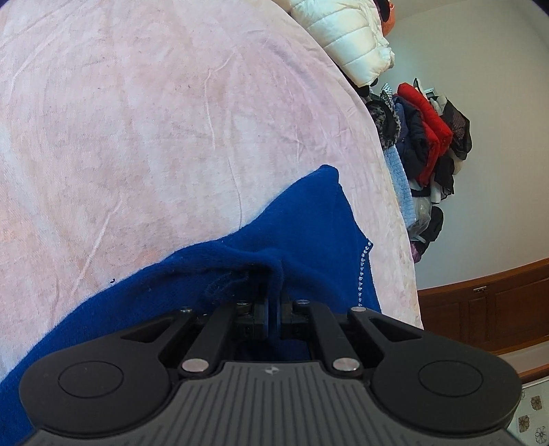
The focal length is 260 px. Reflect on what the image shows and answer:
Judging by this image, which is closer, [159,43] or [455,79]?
[159,43]

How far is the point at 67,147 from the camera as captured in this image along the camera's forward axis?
0.083m

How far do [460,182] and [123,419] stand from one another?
242.4 centimetres

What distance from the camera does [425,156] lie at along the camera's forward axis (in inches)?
54.28

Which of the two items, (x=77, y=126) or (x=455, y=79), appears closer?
(x=77, y=126)

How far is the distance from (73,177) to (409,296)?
616mm

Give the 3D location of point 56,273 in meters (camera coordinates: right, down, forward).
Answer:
(-0.085, 0.018, 0.074)

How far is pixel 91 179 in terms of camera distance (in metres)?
0.092

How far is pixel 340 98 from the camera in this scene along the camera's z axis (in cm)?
39.2

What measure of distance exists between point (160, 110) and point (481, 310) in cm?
270.3

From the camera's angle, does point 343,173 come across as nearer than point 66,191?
No

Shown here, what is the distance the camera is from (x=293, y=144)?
0.777 feet

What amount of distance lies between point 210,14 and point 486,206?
2.391 metres

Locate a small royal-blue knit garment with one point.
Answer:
[302, 237]

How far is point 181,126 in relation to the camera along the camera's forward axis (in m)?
0.137

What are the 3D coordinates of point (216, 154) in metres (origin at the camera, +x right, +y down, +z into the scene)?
(-0.035, -0.047, 0.156)

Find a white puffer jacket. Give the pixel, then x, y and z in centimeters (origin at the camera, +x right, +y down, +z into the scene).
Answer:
[350, 38], at (17.2, -41.1, 42.4)

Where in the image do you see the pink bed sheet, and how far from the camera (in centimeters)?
[144, 130], 11.7 centimeters

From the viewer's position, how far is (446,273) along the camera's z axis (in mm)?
1923

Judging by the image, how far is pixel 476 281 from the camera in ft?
5.701
